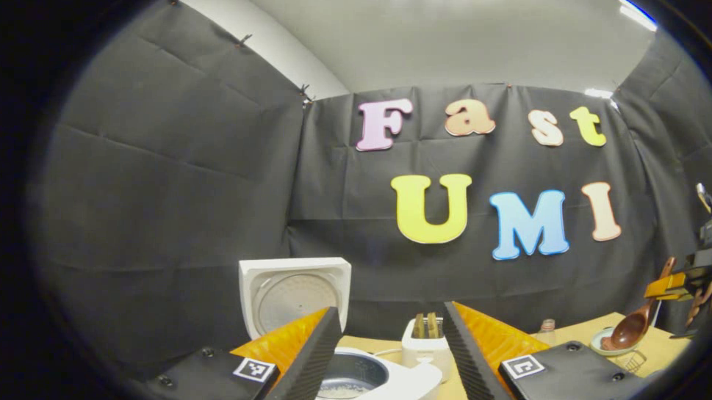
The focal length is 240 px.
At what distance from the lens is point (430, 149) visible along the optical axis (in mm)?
1051

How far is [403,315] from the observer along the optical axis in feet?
2.91

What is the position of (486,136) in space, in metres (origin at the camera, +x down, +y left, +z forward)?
(-0.352, -0.613, 0.958)

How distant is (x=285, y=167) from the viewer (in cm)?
124.7

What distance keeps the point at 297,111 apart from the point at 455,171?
1.04m

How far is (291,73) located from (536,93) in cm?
220.1

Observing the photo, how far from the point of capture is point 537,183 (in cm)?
79.6

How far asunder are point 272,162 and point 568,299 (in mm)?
1603

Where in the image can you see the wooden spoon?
(631, 330)

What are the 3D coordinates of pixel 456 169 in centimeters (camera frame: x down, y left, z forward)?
(-15.6, -44.5, 97.0)

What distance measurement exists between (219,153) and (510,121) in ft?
4.45

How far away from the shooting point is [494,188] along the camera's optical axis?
87.6 cm

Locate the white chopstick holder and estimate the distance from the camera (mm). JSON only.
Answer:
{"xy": [425, 348], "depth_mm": 458}

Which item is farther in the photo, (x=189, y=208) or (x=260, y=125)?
(x=260, y=125)

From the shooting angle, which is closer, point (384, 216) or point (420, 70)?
point (384, 216)

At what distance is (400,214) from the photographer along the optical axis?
993mm

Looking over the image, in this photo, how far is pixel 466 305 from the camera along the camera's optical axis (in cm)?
80.0

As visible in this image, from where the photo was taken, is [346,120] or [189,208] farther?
[346,120]

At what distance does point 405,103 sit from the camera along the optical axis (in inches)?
45.43
